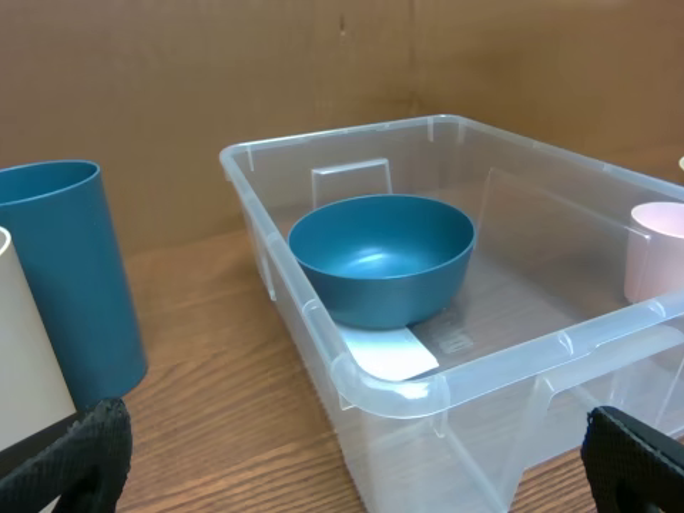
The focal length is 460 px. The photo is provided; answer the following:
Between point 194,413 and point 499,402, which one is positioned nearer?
point 499,402

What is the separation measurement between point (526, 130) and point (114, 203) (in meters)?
0.611

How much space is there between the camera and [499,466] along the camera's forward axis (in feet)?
0.735

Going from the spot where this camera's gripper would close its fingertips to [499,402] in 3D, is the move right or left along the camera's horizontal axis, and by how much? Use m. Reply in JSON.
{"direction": "right", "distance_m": 0.064}

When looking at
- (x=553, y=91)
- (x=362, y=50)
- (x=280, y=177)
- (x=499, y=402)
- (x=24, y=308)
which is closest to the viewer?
(x=499, y=402)

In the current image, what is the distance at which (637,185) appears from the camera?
12.87 inches

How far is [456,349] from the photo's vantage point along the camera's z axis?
14.71 inches

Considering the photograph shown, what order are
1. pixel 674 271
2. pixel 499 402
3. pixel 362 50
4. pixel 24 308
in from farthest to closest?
pixel 362 50, pixel 674 271, pixel 24 308, pixel 499 402

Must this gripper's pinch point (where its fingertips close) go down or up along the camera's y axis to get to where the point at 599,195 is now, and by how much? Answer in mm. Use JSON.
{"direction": "up", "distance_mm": 83}

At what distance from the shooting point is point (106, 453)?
8.7 centimetres

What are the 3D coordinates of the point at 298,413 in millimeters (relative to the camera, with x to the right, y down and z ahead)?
(-31, 112, 331)

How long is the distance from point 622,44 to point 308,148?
0.600 meters

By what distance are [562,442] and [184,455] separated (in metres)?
0.236

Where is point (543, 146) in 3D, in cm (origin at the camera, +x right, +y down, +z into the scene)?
(18.5, -10.1, 41.5)

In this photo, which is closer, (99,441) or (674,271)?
(99,441)

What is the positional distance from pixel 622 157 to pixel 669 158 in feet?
0.244

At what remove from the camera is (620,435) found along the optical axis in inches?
3.18

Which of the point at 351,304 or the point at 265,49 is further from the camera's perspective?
the point at 265,49

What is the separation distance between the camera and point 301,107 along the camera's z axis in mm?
588

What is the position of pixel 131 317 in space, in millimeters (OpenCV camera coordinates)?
(-164, 47, 367)

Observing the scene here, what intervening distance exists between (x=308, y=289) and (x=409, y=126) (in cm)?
35.0

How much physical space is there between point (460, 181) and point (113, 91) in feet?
1.304

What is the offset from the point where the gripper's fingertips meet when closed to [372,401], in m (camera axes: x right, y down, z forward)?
(0.008, 0.018, 0.071)

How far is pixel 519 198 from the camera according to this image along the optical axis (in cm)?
45.0

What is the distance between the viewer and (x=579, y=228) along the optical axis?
0.385 meters

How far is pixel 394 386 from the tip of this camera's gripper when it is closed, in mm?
76

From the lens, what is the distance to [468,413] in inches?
7.51
